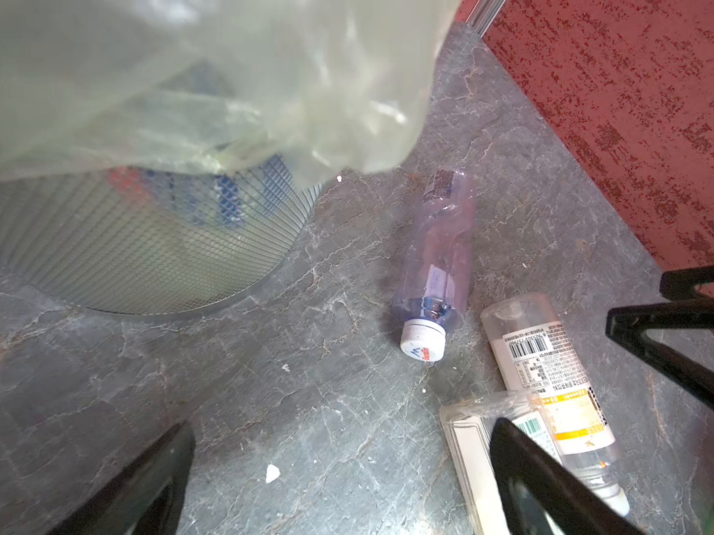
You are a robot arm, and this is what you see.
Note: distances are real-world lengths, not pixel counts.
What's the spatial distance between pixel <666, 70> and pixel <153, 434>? About 738 mm
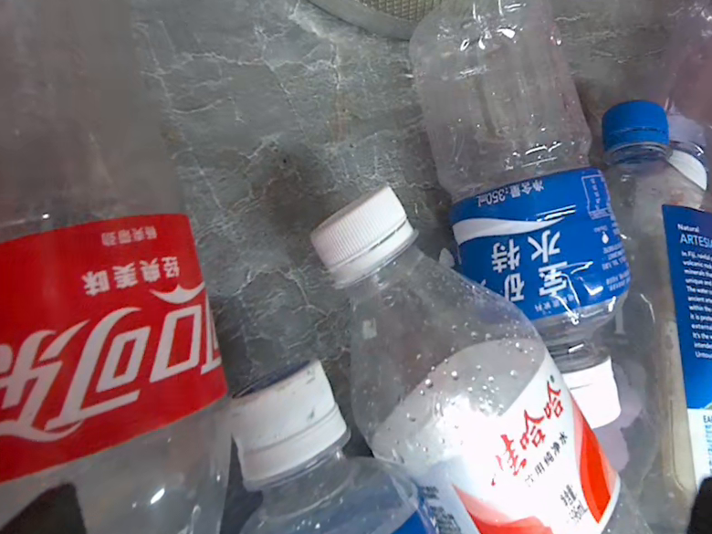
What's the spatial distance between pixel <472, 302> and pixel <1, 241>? About 132 mm
